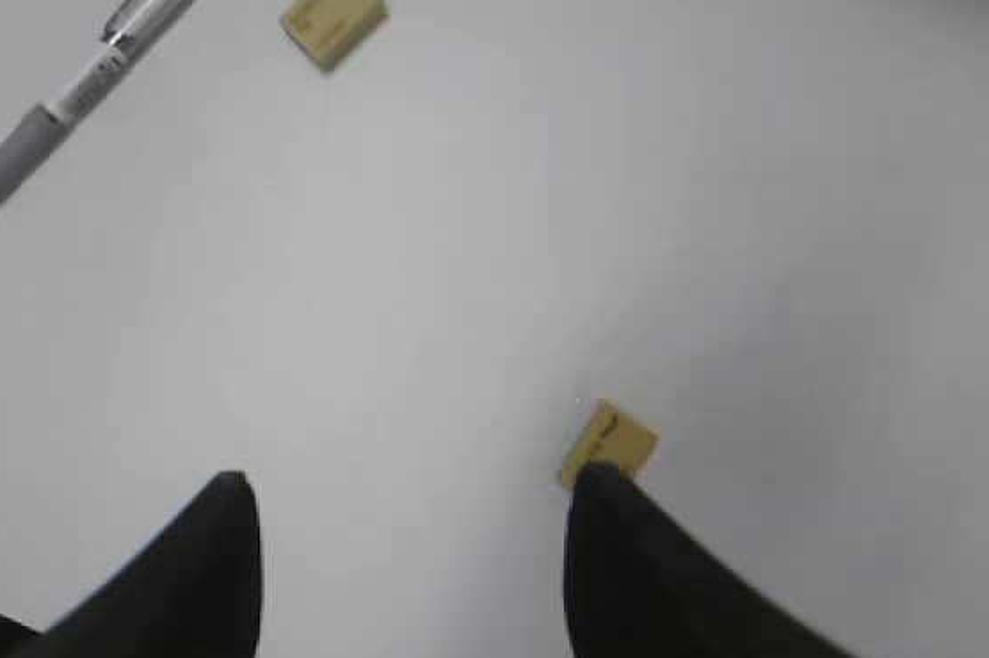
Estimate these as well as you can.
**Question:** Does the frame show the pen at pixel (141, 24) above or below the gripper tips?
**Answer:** above

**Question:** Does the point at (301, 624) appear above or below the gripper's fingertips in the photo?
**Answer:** below

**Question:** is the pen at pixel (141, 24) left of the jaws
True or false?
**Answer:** true

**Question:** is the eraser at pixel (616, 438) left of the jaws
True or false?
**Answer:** false

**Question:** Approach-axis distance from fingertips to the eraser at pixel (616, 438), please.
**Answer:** ~15.6 cm

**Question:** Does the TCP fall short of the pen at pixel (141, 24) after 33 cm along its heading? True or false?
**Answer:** false

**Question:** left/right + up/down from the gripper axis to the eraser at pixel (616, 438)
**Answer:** 7.1 cm to the right and 7.7 cm down

